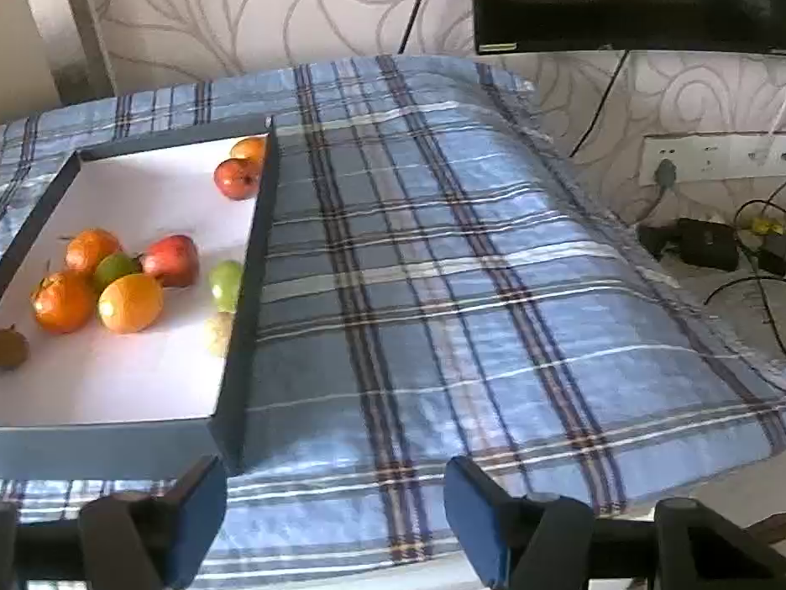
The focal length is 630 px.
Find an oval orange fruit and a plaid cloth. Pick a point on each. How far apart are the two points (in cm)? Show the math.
Oval orange fruit: at (131, 303), depth ~ 33.5 cm
Plaid cloth: at (453, 299), depth ~ 33.8 cm
Difference across the image ~ 17.8 cm
Depth difference = 33.8 - 33.5 = 0.3 cm
Straight-line distance = sqrt(difference across the image**2 + depth difference**2) = sqrt(17.8**2 + 0.3**2) = 17.8 cm
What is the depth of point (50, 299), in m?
0.34
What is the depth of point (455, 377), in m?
0.30
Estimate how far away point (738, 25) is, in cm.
62.7
